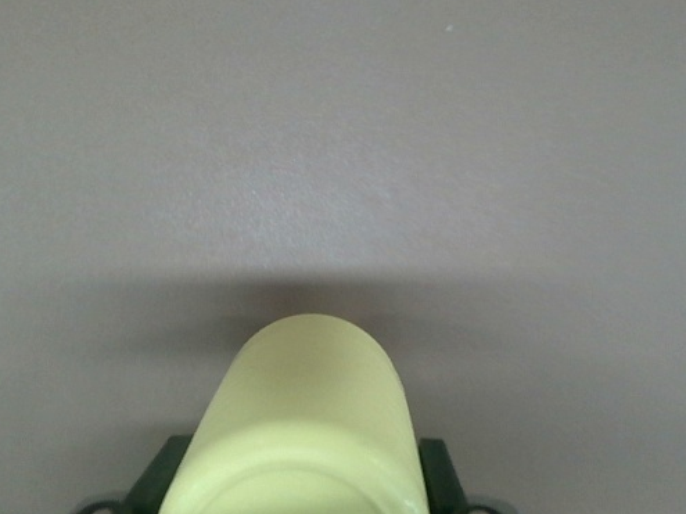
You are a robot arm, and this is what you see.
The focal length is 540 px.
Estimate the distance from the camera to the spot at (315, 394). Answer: About 12.9 cm
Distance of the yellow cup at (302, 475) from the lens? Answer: About 11.1 cm
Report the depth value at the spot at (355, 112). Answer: About 20.9 cm
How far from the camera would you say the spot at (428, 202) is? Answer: About 21.0 cm
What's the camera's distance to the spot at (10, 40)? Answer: About 20.4 cm
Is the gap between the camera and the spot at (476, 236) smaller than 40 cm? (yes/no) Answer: Yes
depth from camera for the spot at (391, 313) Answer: About 21.0 cm
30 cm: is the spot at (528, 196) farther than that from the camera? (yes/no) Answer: No
